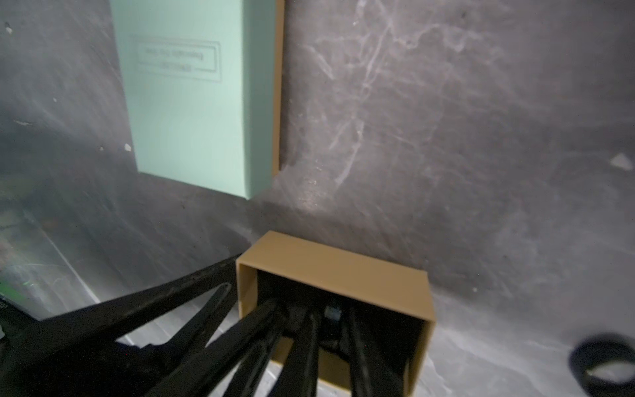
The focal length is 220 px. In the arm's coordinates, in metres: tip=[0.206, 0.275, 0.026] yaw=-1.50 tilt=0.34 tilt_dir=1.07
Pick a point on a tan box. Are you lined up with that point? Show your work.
Tan box: pixel (336, 274)
Spot straight below the gripper: (330, 314)
Gap right in the picture ≈ 0.003 m
Gap up in the picture ≈ 0.021 m
Picture right, in the arm's axes = (cos(yaw), sin(yaw)) = (cos(-1.50), sin(-1.50)) = (0.071, -0.997)
Picture up, in the arm's axes = (-sin(yaw), cos(yaw)) = (0.997, 0.071)
Move = gap right · picture right + gap up · picture up = 0.003 · (0.071, -0.997) + 0.021 · (0.997, 0.071) = (0.021, -0.002) m
Target = tip + move = (0.206, 0.275) + (0.021, -0.002) = (0.227, 0.273) m
Length of the move = √(0.021² + (-0.002)²) = 0.021 m
Lined up (within 0.02 m)? 0.021 ≥ 0.02, so no
